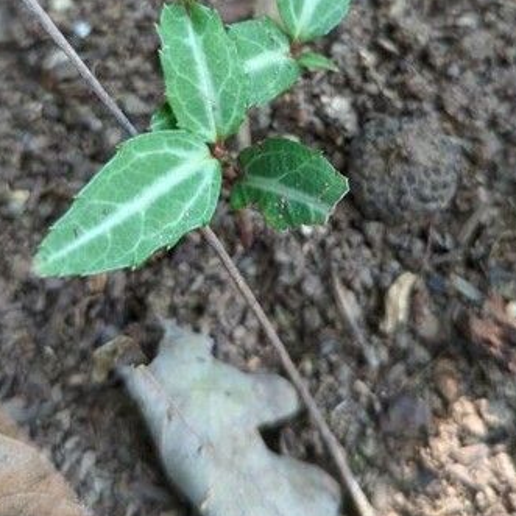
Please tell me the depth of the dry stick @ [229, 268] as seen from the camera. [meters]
approx. 0.277 m
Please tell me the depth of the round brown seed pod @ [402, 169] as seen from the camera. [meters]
approx. 0.293 m
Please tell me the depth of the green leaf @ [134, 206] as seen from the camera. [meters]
approx. 0.256 m
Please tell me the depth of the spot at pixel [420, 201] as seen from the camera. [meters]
approx. 0.294 m
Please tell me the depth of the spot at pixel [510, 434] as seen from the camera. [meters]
approx. 0.282 m
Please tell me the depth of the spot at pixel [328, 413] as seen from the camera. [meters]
approx. 0.281 m
